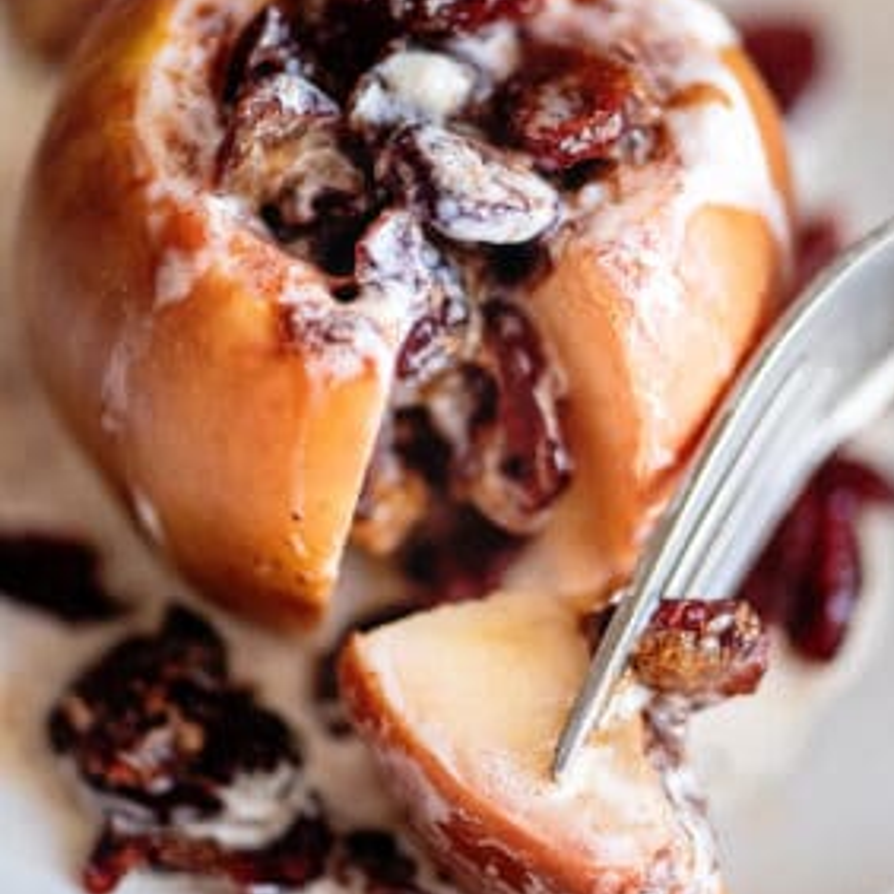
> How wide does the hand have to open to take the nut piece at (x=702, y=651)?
0.5 inches.
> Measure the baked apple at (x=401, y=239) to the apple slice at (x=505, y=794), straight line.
2.2 inches.
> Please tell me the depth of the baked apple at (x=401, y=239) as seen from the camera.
13.8 inches.
